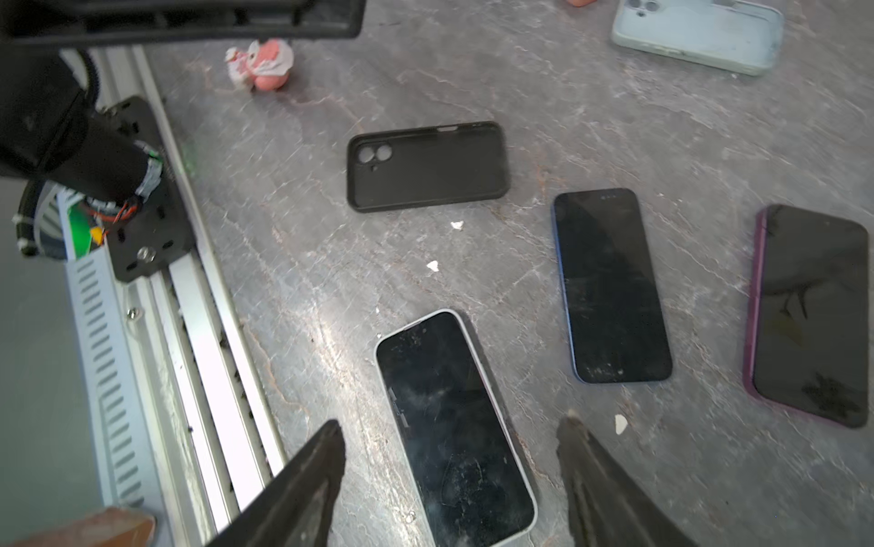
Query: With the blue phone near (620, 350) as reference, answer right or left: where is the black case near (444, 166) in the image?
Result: left
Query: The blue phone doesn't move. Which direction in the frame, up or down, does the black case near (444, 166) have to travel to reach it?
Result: down
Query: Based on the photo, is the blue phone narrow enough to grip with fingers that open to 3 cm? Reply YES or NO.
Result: NO.
